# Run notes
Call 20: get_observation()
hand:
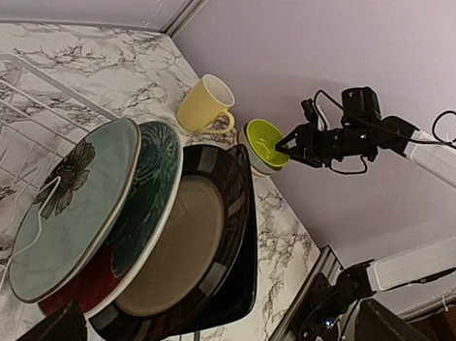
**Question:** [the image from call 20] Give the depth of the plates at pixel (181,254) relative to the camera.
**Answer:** Approximately 28.6 cm

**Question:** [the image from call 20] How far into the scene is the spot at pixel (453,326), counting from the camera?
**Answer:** Approximately 167.2 cm

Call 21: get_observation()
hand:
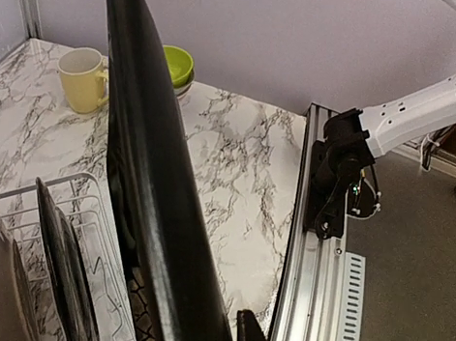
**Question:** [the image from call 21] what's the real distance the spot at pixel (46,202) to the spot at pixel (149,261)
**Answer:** Approximately 19.7 cm

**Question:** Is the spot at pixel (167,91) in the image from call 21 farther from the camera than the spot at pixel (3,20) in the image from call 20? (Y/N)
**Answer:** N

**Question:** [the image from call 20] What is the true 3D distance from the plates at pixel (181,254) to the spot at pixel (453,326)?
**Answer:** Approximately 230.3 cm

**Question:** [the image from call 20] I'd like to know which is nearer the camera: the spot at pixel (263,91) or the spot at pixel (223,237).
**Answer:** The spot at pixel (223,237)

